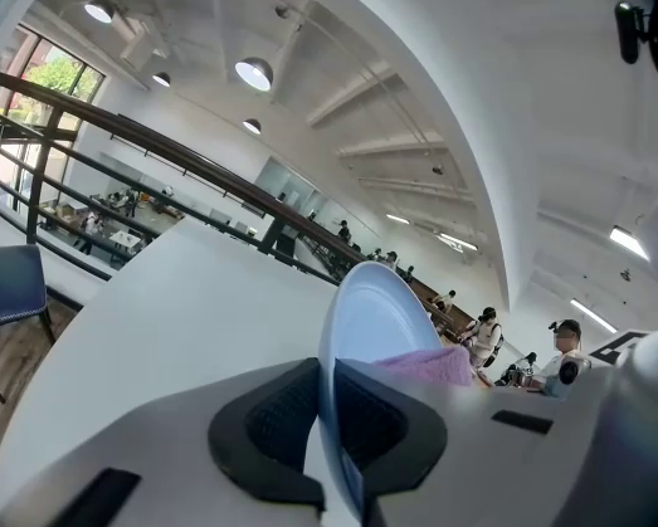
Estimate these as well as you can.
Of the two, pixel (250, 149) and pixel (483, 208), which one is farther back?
pixel (250, 149)
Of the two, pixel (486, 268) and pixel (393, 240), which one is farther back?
pixel (393, 240)
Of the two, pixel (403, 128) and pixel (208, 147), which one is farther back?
pixel (208, 147)
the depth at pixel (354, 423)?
0.08 metres
